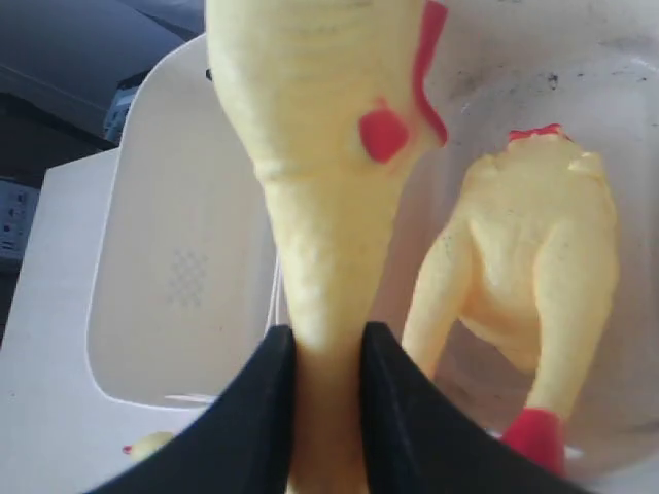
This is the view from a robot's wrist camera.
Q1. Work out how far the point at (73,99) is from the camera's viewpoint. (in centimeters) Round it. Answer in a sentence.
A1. Along the camera's viewing axis, the point at (73,99) is 146 centimetres out.

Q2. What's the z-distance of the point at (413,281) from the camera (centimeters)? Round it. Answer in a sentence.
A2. The point at (413,281) appears at a camera distance of 33 centimetres.

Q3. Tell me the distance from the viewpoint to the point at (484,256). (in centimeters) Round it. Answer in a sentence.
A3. By my estimate, the point at (484,256) is 24 centimetres from the camera.

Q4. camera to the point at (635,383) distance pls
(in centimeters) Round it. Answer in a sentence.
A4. From the viewpoint of this photo, the point at (635,383) is 27 centimetres away.

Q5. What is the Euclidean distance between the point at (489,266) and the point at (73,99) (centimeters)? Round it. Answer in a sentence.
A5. A string stretched from the point at (489,266) to the point at (73,99) would measure 151 centimetres.

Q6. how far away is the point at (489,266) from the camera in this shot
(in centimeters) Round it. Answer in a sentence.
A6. The distance from the camera to the point at (489,266) is 23 centimetres.

